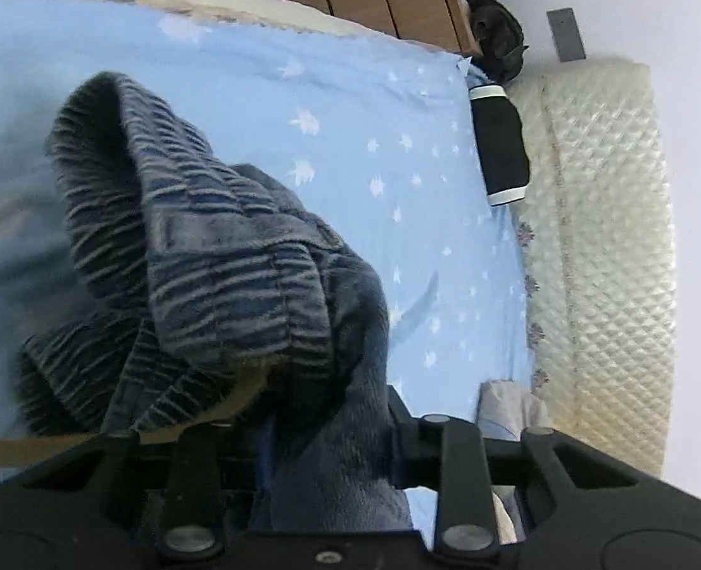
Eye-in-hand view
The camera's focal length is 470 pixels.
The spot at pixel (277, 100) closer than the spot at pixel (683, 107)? yes
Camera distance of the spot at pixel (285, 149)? 40.6 centimeters
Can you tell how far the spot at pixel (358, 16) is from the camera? 103.3 centimeters
